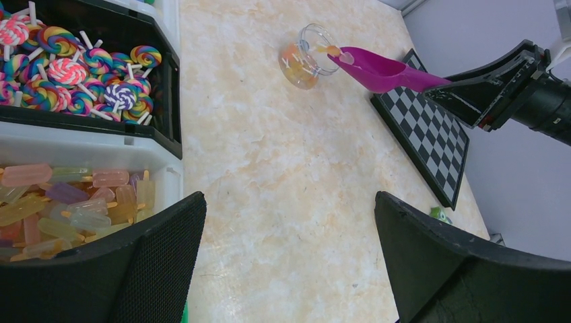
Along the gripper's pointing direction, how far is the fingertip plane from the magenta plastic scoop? 28.7 cm
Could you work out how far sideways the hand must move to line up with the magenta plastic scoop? 13.1 cm right
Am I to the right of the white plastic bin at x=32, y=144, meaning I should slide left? yes
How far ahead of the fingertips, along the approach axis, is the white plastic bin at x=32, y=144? 5.0 cm
